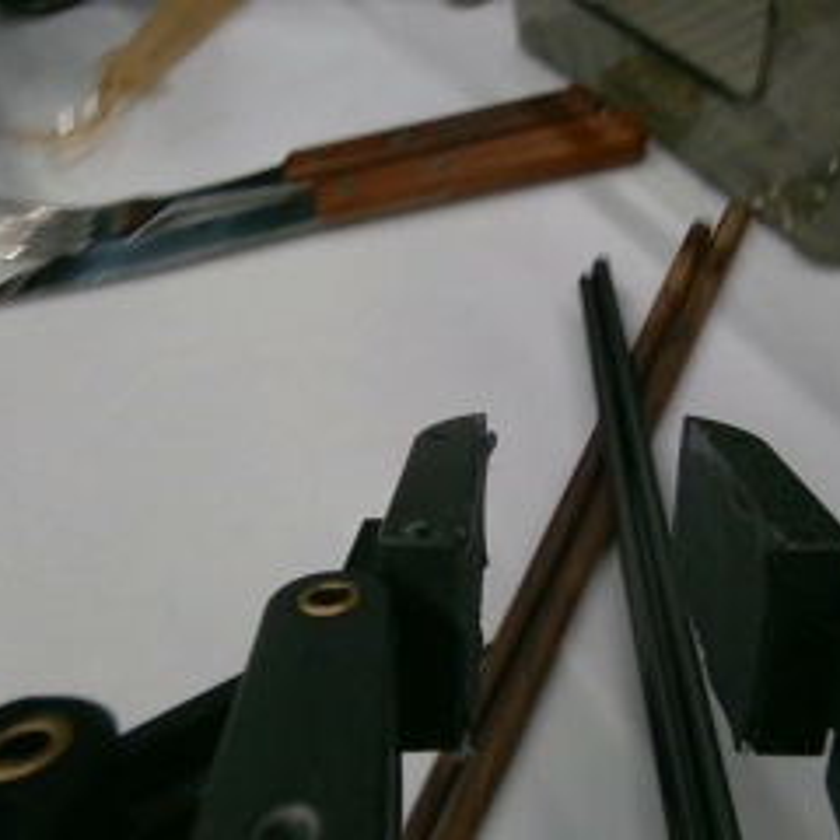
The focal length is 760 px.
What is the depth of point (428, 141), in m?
0.228
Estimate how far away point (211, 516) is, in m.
0.176
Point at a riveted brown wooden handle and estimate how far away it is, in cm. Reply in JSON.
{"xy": [561, 148], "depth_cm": 21.9}
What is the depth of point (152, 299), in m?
0.219
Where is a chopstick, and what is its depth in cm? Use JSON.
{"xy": [463, 778], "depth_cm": 13.6}
